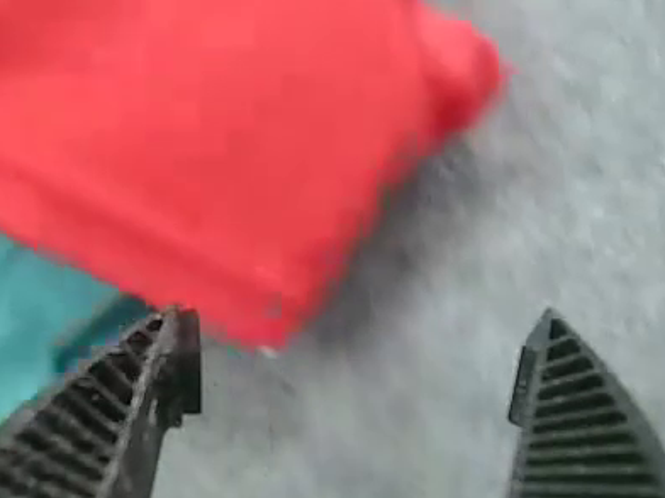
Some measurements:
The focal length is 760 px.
[INFO] the surface at (126, 2) observed depth: 5.9 inches
[INFO] the surface at (240, 424) depth: 6.7 inches
[INFO] the surface at (650, 156) z distance from camera: 7.4 inches
[INFO] depth reading for the surface at (392, 483): 6.6 inches
[INFO] range to the surface at (72, 63): 5.8 inches
[INFO] the surface at (430, 288) depth from viewpoint: 7.1 inches
[INFO] the surface at (430, 288) ↔ the surface at (526, 227) distance: 1.1 inches
[INFO] the surface at (526, 227) distance from lens: 7.2 inches
